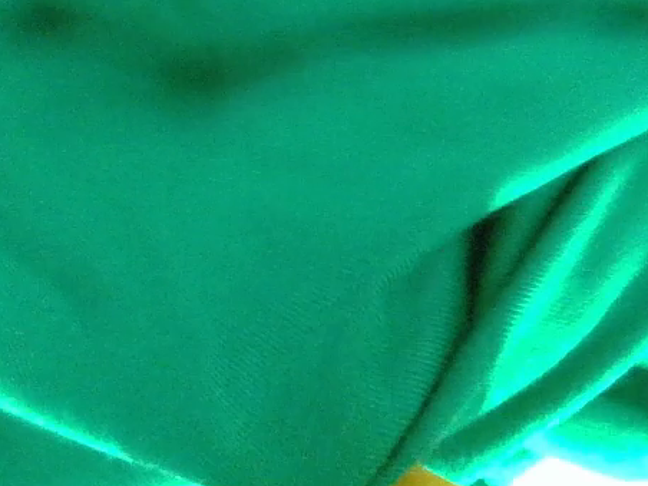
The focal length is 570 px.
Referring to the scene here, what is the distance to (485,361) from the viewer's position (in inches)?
3.22

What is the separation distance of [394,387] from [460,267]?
2.3cm

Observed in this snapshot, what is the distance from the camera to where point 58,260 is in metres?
0.11

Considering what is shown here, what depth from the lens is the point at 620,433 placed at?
0.11 meters

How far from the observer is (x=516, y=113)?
99mm

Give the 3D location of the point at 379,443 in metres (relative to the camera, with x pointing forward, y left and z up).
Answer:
(0.075, -0.007, -0.027)

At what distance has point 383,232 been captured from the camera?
0.09 m

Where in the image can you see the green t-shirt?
(273, 247)

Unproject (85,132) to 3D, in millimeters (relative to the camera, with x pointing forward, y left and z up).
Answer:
(125, 52, 24)

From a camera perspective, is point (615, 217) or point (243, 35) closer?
point (615, 217)

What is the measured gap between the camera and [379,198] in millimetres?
94

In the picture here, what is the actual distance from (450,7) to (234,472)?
104mm

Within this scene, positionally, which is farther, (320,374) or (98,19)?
(98,19)

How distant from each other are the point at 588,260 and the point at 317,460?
0.06 meters

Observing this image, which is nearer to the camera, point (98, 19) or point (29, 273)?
point (29, 273)

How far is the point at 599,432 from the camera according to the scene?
0.361 feet

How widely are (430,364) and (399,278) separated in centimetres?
1.3

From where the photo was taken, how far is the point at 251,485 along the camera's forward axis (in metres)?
0.07
